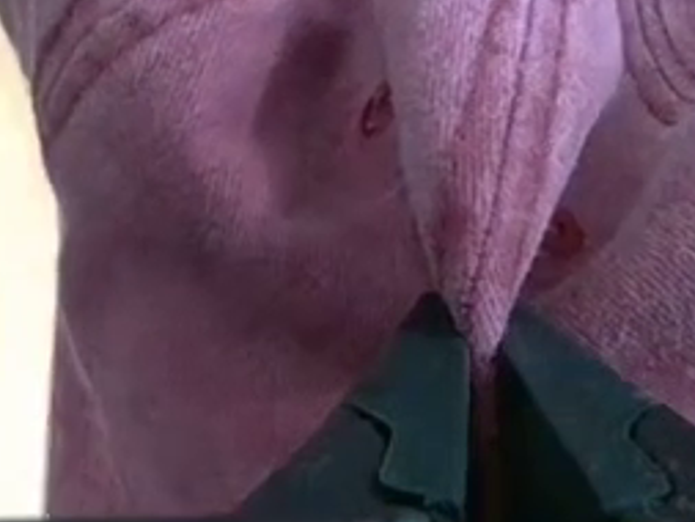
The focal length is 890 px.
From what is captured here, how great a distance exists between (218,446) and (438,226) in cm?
3.9

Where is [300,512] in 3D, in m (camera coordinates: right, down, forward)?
(-0.003, 0.016, 0.059)

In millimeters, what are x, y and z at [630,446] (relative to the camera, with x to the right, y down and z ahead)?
(22, 14, 68)

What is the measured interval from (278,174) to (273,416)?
0.099ft

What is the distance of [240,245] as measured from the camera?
112mm

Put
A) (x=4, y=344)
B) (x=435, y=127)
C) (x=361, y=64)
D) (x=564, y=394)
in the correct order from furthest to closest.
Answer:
(x=4, y=344)
(x=361, y=64)
(x=435, y=127)
(x=564, y=394)

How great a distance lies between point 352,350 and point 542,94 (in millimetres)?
38

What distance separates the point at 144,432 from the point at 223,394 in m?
0.013

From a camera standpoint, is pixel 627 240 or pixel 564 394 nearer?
pixel 564 394

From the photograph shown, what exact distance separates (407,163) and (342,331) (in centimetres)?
2.2

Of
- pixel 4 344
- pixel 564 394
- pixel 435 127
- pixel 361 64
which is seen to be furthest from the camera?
pixel 4 344

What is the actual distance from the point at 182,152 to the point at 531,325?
49 millimetres

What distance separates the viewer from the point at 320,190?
0.115m

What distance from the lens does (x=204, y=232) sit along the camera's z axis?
0.113m

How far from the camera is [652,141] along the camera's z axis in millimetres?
118

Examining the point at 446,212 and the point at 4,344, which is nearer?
the point at 446,212

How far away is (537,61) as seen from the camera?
10.4cm

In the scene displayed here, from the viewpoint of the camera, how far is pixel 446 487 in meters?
0.063

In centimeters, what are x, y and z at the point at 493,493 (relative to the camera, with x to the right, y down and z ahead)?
(1.5, 2.3, 9.2)

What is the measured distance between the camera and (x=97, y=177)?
0.119 m

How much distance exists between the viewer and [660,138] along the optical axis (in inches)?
4.68

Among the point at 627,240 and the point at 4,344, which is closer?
the point at 627,240

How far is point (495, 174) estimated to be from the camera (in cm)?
9.8
